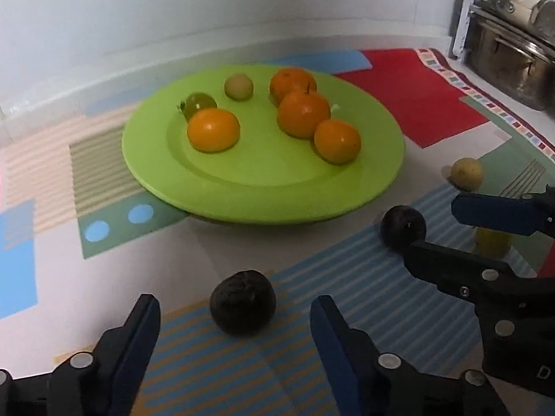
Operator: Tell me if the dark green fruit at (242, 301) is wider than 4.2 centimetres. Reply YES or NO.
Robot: NO
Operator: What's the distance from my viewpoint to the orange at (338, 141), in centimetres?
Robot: Its depth is about 19.3 centimetres.
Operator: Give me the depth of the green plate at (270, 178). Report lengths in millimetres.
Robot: Roughly 202 millimetres.
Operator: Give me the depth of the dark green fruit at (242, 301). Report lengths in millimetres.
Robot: That's 126 millimetres.
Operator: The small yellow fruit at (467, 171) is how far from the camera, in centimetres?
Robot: The camera is 18.3 centimetres from the small yellow fruit at (467, 171).
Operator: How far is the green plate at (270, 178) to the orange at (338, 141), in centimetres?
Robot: My estimate is 5.2 centimetres.
